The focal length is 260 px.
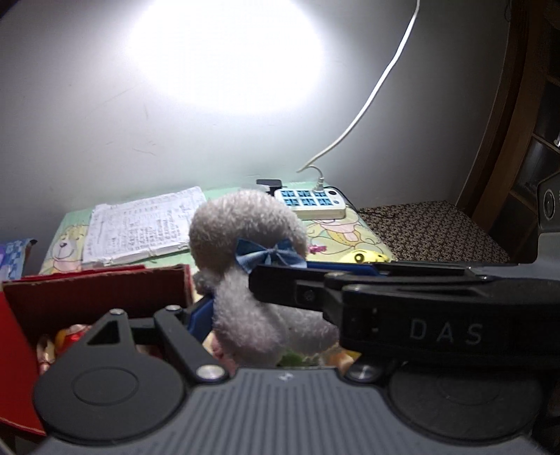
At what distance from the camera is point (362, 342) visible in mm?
63

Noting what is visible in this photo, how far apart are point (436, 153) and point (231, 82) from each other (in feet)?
2.754

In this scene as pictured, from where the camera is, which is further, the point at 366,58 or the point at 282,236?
the point at 366,58

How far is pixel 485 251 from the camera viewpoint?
836 millimetres

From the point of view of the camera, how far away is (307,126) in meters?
0.652

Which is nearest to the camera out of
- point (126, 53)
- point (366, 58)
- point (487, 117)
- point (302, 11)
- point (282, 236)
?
point (282, 236)

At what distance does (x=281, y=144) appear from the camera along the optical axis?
656 mm

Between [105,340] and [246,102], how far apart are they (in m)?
0.590

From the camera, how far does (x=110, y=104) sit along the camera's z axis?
41.5cm

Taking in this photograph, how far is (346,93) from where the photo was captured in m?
0.630

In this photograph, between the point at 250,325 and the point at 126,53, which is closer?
the point at 250,325

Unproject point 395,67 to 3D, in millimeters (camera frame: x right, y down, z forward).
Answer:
(320, -497, 621)

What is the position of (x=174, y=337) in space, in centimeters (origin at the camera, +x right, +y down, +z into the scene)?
(-3.8, 3.5, 7.6)

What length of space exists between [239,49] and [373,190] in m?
0.655

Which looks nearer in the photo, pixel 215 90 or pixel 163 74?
pixel 163 74

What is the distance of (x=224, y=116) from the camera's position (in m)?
0.551

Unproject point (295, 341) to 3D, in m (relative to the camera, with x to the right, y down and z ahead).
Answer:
(0.003, 0.057, 0.128)

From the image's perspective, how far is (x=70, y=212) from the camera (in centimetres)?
49.7

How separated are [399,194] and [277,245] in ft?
3.150

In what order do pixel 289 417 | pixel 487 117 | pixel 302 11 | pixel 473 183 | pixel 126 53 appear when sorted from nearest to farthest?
pixel 289 417
pixel 126 53
pixel 302 11
pixel 487 117
pixel 473 183

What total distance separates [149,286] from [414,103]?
35.18 inches

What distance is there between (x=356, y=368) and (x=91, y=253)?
50.5 cm

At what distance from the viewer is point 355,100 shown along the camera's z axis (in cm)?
65.2
